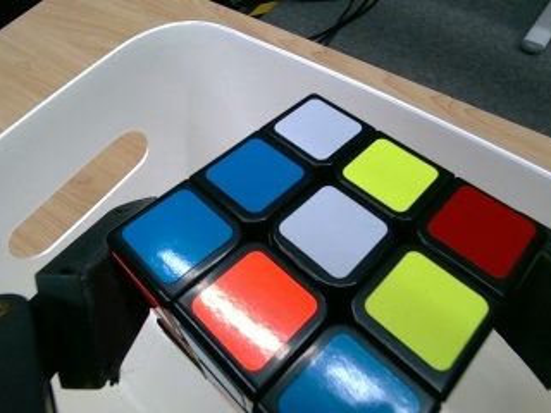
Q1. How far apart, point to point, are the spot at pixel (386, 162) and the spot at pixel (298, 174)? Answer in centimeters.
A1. Approximately 2 centimeters.

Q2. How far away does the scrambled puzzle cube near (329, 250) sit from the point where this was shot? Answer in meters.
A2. Approximately 0.07 meters.

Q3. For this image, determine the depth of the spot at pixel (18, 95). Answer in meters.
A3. Approximately 0.37 meters.

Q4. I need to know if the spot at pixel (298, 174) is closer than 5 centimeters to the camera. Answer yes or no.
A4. No.

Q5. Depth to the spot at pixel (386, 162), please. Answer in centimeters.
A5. Approximately 8 centimeters.

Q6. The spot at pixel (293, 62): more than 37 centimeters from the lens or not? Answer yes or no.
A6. No.

